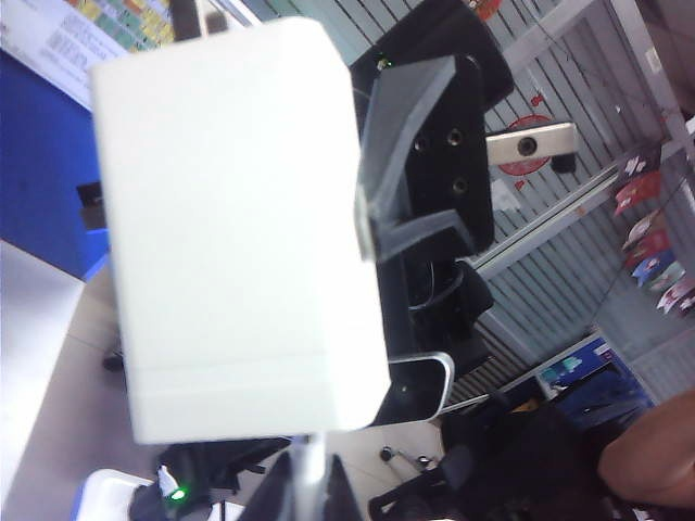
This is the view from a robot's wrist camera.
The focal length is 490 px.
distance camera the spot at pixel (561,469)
Roughly 141.3 centimetres
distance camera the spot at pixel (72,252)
Roughly 70.4 centimetres
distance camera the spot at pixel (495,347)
Roughly 312.9 centimetres
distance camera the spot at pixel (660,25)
Roughly 264.6 centimetres
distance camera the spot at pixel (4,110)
Roughly 56.8 centimetres
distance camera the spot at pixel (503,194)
Roughly 246.2 centimetres
